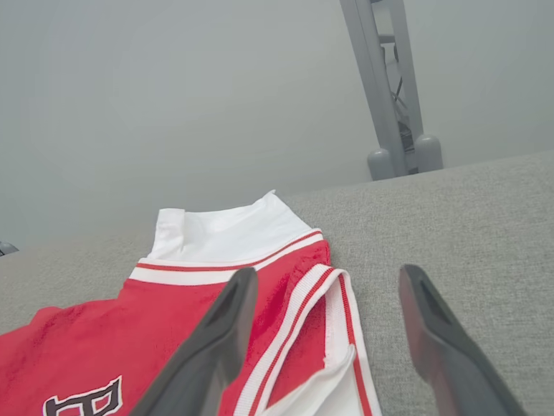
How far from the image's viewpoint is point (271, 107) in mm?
556

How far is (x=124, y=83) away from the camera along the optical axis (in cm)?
59.3

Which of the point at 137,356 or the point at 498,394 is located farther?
the point at 137,356

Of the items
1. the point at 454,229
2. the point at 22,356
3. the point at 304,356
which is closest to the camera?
the point at 304,356

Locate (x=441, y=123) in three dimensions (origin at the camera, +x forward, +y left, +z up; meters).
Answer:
(0.516, -0.246, 0.127)

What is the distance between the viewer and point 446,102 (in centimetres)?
49.4

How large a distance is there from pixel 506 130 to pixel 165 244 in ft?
1.607

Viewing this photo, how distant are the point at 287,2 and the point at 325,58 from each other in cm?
7.9

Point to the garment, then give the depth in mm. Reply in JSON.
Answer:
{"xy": [44, 361], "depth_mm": 255}

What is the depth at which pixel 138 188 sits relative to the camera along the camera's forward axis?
731mm

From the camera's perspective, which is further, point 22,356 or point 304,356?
point 22,356

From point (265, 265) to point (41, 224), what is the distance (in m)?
0.831

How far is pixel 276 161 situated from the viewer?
0.612 metres

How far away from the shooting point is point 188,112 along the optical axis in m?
0.596

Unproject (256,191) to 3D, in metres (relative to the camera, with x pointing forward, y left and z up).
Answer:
(0.661, 0.036, 0.030)

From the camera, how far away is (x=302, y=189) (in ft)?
2.077

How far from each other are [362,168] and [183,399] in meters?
0.553

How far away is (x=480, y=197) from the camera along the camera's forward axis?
0.226 meters
